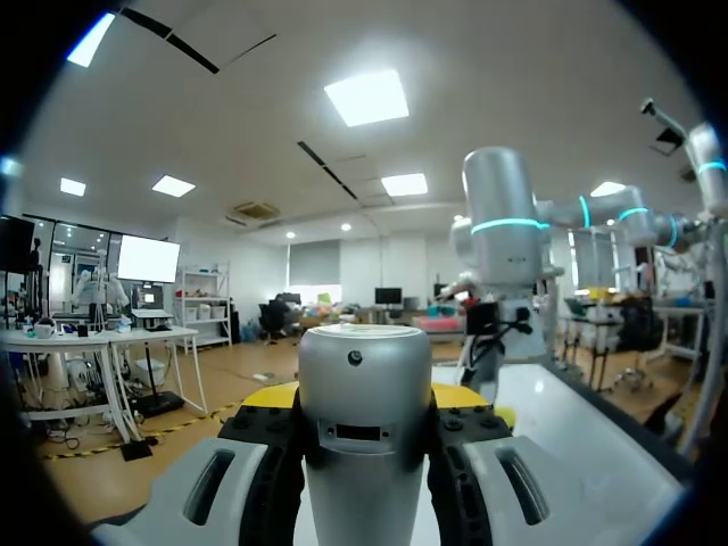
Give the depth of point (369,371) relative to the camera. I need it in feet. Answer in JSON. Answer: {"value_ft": 0.2}
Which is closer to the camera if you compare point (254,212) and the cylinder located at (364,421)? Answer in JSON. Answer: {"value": "cylinder located at (364,421)"}
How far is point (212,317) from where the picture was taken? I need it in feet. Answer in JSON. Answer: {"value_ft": 12.8}
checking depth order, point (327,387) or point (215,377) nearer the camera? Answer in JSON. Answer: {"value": "point (327,387)"}
